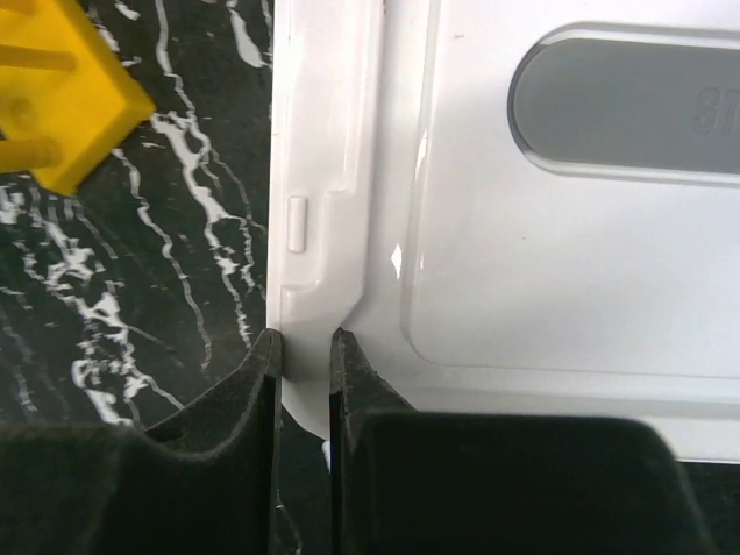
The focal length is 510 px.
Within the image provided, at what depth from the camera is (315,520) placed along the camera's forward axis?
0.305 metres

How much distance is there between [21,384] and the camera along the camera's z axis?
324mm

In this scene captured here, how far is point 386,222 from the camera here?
142mm

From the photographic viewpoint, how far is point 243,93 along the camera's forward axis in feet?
0.776

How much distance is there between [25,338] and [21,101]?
152 mm

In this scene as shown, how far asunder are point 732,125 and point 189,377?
0.274 m

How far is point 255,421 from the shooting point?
0.262 feet

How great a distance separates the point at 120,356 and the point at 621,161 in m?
0.284

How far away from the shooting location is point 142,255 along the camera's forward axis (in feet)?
0.900

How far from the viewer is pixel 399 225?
0.467ft

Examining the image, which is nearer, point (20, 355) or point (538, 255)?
point (538, 255)

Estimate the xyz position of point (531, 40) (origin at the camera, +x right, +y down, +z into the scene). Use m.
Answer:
(0.040, -0.060, 0.130)

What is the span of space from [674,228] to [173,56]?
22.2 centimetres

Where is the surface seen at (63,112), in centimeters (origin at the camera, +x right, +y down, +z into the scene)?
(-15.3, -8.3, 24.1)

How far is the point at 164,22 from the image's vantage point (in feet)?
0.768

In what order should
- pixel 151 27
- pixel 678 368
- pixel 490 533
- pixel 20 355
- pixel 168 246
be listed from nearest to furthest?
pixel 490 533
pixel 678 368
pixel 151 27
pixel 168 246
pixel 20 355

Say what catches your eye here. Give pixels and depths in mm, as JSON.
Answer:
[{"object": "white plastic lid", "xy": [599, 265], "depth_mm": 148}]

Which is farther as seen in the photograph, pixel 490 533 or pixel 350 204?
pixel 350 204
